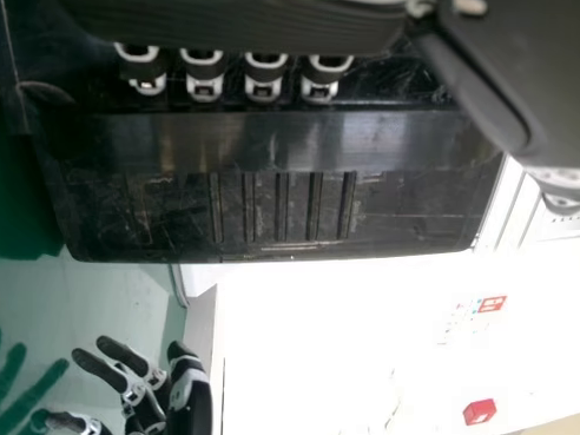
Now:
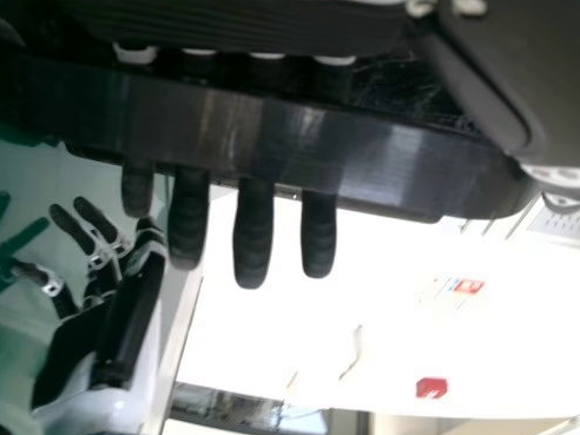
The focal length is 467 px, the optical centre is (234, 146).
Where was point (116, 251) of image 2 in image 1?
[149, 383]
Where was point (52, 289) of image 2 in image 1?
[91, 433]
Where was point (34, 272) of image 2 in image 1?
[69, 421]
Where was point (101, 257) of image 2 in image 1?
[136, 392]
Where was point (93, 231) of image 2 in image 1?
[119, 366]
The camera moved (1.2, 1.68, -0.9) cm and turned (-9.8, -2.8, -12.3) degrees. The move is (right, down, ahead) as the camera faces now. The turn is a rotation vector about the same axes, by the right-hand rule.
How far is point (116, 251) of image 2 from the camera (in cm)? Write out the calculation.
Match in image 1: (149, 383)
Lens distortion: too large to triangulate
Depth by eye ≈ 25.3 cm
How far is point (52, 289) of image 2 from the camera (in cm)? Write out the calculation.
Match in image 1: (91, 433)
Lens distortion: too large to triangulate
Depth by eye ≈ 25.8 cm
